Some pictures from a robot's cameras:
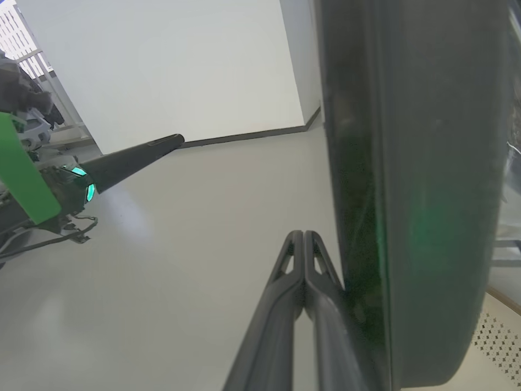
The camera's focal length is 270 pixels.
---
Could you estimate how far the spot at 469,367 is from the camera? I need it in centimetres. 41.2
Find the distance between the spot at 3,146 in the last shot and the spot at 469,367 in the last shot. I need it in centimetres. 66.5
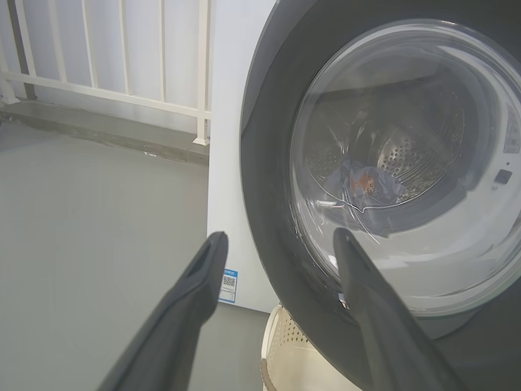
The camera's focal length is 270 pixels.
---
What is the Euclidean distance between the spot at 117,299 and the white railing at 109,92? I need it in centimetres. 98.1
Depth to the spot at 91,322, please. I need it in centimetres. 60.5
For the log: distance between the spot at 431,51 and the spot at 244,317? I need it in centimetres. 63.8
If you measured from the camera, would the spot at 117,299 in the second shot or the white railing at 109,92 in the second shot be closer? spot at 117,299 in the second shot
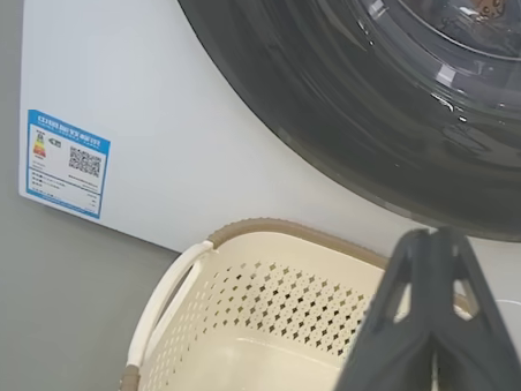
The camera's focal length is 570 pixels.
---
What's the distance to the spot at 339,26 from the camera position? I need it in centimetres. 37.4
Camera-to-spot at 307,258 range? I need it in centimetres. 53.3
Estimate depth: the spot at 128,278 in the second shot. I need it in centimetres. 71.7
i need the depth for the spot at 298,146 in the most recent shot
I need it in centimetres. 42.4
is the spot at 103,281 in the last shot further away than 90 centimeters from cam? No
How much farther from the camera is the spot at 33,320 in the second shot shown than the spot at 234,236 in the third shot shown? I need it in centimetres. 8.5
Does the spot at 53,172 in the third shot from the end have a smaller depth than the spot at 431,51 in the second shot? Yes
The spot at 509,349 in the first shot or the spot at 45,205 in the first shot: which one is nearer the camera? spot at 45,205 in the first shot
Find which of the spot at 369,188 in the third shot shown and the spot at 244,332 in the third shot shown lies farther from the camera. spot at 244,332 in the third shot shown
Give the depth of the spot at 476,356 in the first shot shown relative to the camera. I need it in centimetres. 41.7
